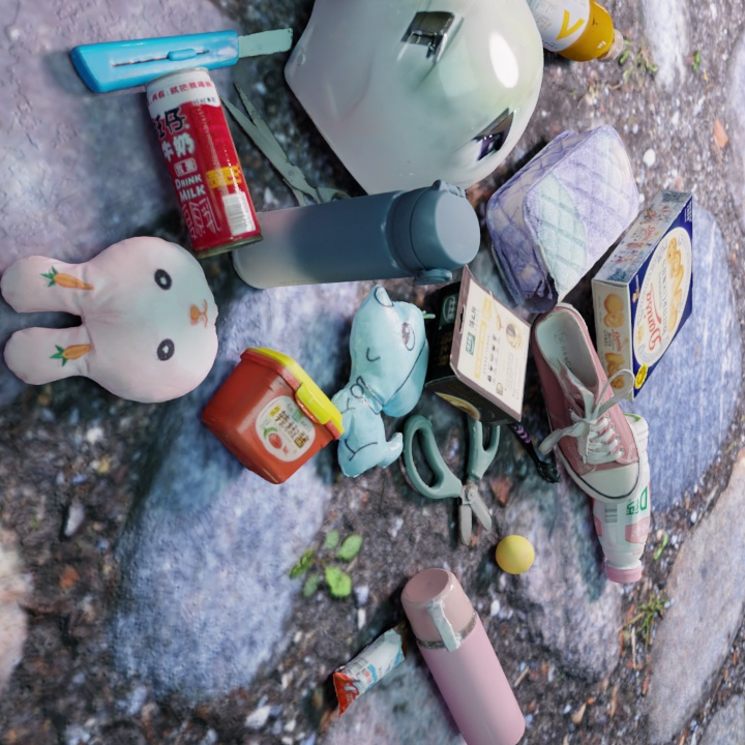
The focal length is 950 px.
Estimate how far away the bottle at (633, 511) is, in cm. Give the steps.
Edges: (626, 413), (625, 583)
Physical span parallel to the image plane ≈ 20.0 cm
Span in pixels = √((626 − 625)² + (583 − 413)²) = 170 px
Distance = focal length × physical span ÷ span in pixels = 950 × 20.0 ÷ 170 = 111.8 cm
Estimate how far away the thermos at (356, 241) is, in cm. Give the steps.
Edges: (234, 268), (478, 224)
Physical span parallel to the image plane ≈ 18.7 cm
Span in pixels = √((478 − 234)² + (268 − 224)²) = 248 px
Distance = focal length × physical span ÷ span in pixels = 950 × 18.7 ÷ 248 = 71.6 cm
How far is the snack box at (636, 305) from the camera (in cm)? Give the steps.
Edges: (693, 204), (597, 352)
Physical span parallel to the image plane ≈ 20.7 cm
Span in pixels = √((693 − 597)² + (352 − 204)²) = 176 px
Distance = focal length × physical span ÷ span in pixels = 950 × 20.7 ÷ 176 = 111.7 cm
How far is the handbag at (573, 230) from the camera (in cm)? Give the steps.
Edges: (500, 273), (628, 155)
Physical span parallel to the image plane ≈ 18.6 cm
Span in pixels = √((628 − 500)² + (273 − 155)²) = 174 px
Distance = focal length × physical span ÷ span in pixels = 950 × 18.6 ÷ 174 = 101.6 cm
